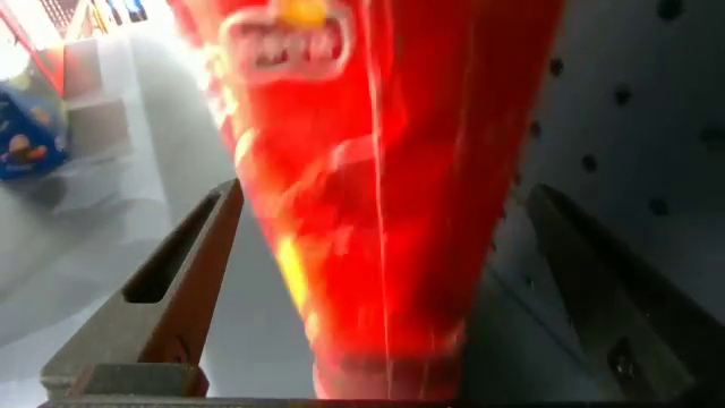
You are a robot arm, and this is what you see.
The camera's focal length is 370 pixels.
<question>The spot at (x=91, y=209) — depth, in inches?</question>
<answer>Depth: 10.4 inches.</answer>
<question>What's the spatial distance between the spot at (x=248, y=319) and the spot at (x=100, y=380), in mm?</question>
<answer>147 millimetres or so.</answer>
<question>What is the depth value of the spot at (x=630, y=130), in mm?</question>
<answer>About 108 millimetres.</answer>
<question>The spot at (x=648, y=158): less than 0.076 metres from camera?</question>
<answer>no</answer>
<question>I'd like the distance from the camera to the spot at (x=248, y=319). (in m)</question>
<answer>I'd estimate 0.203 metres.</answer>
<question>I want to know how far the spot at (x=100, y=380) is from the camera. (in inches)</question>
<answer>Estimated at 2.4 inches.</answer>
